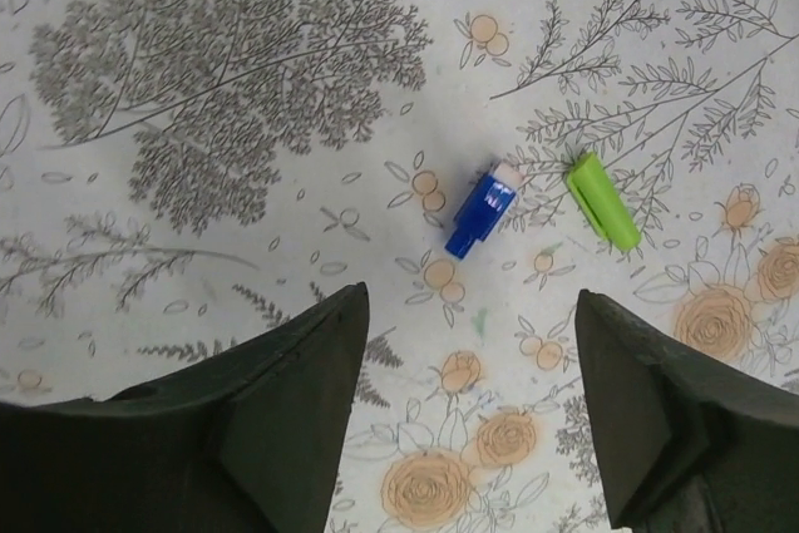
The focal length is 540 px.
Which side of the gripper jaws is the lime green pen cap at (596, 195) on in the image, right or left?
right
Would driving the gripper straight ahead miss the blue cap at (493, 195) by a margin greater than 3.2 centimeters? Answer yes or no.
no
